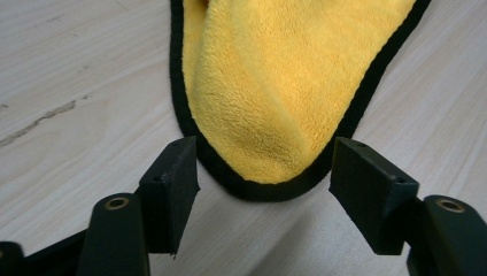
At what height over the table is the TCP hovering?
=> I'd estimate 21 mm.
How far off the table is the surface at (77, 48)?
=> Its height is 0 mm.
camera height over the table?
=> It's 124 mm up.
